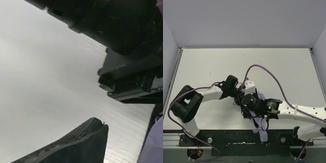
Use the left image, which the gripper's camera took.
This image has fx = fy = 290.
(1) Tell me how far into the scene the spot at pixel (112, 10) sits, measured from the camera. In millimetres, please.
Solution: Roughly 160 millimetres.
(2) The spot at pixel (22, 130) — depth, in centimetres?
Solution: 33.8 centimetres from the camera.
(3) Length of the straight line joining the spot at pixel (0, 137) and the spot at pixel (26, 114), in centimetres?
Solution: They're about 3.8 centimetres apart.
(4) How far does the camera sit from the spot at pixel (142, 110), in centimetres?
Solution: Around 29.8 centimetres.
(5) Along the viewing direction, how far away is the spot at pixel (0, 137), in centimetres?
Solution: Roughly 34.5 centimetres.
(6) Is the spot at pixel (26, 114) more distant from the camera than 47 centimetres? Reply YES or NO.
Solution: NO
